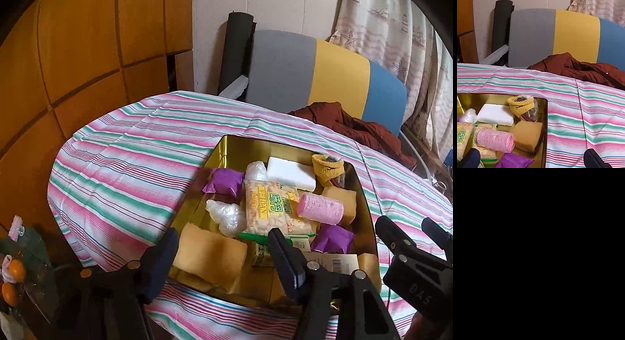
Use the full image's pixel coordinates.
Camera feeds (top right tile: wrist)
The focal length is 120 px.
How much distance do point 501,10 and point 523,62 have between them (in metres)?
0.569

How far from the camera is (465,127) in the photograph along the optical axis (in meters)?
0.203

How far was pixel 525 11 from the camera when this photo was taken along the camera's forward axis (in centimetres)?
93.4

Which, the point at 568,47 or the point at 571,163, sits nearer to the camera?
the point at 571,163

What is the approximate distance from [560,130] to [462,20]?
1276 millimetres

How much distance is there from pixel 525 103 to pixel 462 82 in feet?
1.160

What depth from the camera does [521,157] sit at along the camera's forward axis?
0.178 meters

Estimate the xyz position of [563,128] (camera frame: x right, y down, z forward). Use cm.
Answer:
(5.6, 10.3, 27.8)

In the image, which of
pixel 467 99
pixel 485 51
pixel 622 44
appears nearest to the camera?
pixel 467 99

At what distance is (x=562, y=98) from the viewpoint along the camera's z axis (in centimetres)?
38.1

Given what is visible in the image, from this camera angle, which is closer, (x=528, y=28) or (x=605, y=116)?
(x=605, y=116)

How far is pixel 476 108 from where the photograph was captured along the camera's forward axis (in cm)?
31.9

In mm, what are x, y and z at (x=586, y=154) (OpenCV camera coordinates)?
(41, 58, 89)

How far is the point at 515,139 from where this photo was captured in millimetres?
214

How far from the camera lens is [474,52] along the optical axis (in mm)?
1255

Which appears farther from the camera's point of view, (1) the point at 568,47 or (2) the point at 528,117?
(1) the point at 568,47

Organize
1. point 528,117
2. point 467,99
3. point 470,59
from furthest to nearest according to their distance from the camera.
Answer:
point 470,59, point 467,99, point 528,117

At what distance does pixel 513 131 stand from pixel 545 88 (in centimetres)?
21.8

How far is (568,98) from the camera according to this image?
1.265 ft

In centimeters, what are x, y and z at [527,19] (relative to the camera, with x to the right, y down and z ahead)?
(-10.1, -55.0, 94.0)

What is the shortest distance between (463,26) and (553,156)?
131.4 cm

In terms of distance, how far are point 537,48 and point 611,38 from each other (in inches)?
25.24

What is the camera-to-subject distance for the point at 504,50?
0.933 meters
